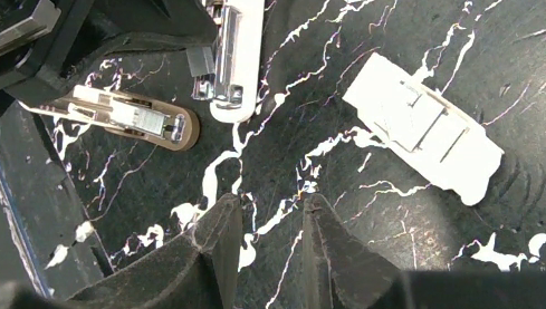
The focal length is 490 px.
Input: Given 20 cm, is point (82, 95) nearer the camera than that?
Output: no
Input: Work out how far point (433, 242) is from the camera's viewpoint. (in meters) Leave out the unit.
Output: 0.223
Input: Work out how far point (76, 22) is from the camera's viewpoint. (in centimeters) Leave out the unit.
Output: 16.1
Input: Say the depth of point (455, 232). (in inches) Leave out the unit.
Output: 8.6
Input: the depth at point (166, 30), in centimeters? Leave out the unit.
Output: 22.0
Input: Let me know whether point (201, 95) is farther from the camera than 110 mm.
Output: yes
